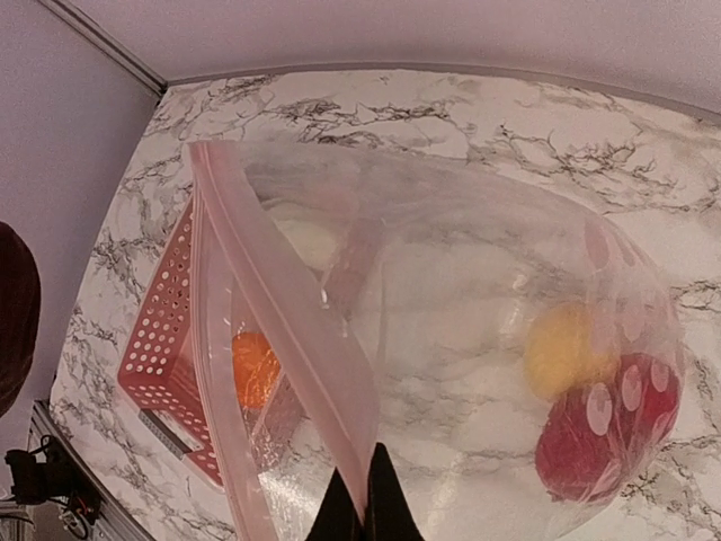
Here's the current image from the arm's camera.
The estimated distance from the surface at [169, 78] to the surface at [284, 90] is 14.5 inches.
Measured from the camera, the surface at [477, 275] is 13.1 inches away.
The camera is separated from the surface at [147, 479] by 16.9 inches.
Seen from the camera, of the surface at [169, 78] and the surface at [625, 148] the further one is the surface at [169, 78].
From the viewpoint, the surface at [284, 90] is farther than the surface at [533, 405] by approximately 9.5 inches.
